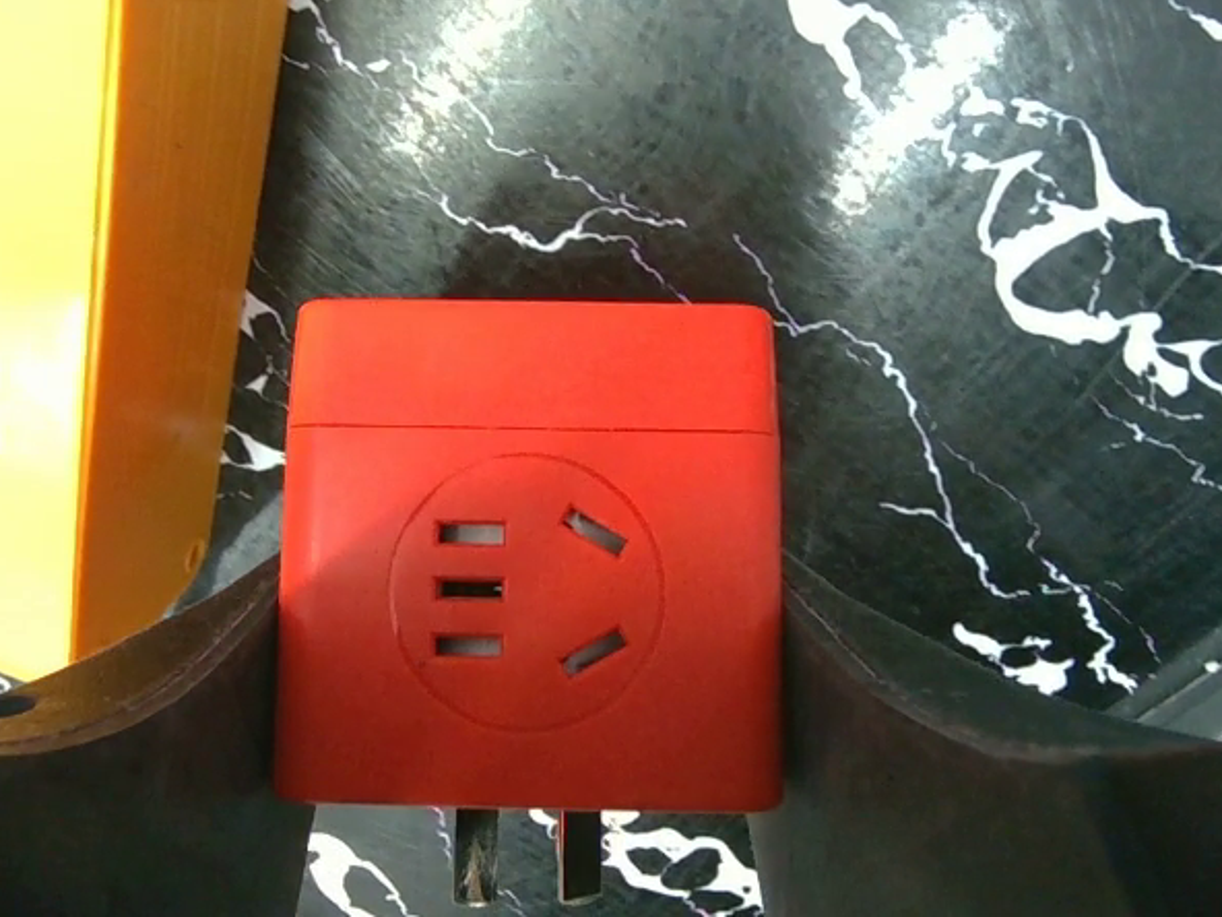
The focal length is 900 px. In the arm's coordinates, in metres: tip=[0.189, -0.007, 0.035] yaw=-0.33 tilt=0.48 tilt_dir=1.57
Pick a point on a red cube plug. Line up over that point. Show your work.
Red cube plug: at (527, 643)
Spot straight below the gripper: (533, 545)
Gap right in the image: about 0.007 m
Gap up in the image: about 0.014 m (as if seen from straight overhead; perspective puts the point's pixel below the landing spot)
Image right, in the arm's axes = (cos(yaw), sin(yaw)) = (cos(-0.33), sin(-0.33)) = (0.946, -0.324)
Image up, in the arm's axes = (-sin(yaw), cos(yaw)) = (0.324, 0.946)
Move = gap right * image right + gap up * image up = 0.007 * (0.946, -0.324) + 0.014 * (0.324, 0.946) = (0.011, 0.011) m
Goal = tip + move = (0.189, -0.007) + (0.011, 0.011) = (0.200, 0.004) m
Length of the move = sqrt(0.011^2 + 0.011^2) = 0.016 m
Already lined up (within 0.02 m)? 0.016 < 0.02, so yes
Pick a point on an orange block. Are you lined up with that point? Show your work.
Orange block: at (71, 40)
Spot straight below the gripper: (533, 545)
Gap right in the image: about -0.050 m
Gap up in the image: about 0.078 m
Image right, in the arm's axes = (cos(yaw), sin(yaw)) = (cos(-0.33), sin(-0.33)) = (0.946, -0.324)
Image up, in the arm's axes = (-sin(yaw), cos(yaw)) = (0.324, 0.946)
Move = gap right * image right + gap up * image up = -0.050 * (0.946, -0.324) + 0.078 * (0.324, 0.946) = (-0.022, 0.090) m
Goal = tip + move = (0.189, -0.007) + (-0.022, 0.090) = (0.167, 0.083) m
Length of the move = sqrt((-0.022)^2 + 0.090^2) = 0.093 m
Lined up (within 0.02 m)? 0.093 >= 0.02, so no
